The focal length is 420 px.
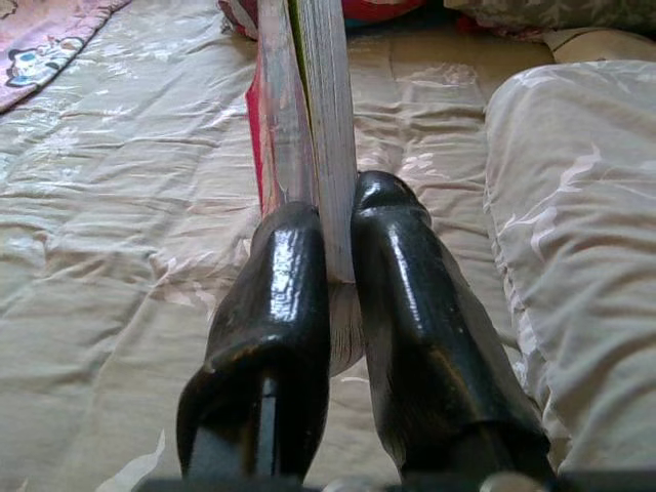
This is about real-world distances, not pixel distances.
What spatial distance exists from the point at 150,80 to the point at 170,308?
53.7 centimetres

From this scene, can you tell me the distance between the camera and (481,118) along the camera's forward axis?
62.1 cm

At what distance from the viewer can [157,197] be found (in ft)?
1.790

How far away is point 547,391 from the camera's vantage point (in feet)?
0.990

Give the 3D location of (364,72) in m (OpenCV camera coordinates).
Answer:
(0.071, -0.304, 0.740)

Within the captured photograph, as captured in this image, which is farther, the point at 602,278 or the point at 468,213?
the point at 468,213

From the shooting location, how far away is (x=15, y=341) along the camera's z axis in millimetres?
401

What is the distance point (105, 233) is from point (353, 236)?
1.660 feet

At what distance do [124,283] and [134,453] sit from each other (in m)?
0.183

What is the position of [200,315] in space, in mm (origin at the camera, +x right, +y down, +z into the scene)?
(-124, 74, 412)

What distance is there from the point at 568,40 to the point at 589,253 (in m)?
0.573

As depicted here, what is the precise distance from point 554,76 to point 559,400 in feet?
1.295

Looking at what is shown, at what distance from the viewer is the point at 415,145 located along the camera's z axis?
0.598 m

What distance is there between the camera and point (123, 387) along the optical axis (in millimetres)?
365

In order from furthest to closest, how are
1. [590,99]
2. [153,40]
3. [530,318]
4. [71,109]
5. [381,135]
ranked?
[153,40]
[71,109]
[381,135]
[590,99]
[530,318]

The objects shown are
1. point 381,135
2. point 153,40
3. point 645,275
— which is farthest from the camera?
point 153,40

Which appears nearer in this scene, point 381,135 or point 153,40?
point 381,135

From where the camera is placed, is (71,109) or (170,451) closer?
(170,451)

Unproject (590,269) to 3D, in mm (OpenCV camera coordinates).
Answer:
(203, 21, 313)

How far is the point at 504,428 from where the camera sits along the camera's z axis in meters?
0.062

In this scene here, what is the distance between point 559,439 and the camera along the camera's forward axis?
0.281 m

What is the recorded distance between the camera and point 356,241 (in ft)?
0.243

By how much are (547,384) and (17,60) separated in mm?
1023
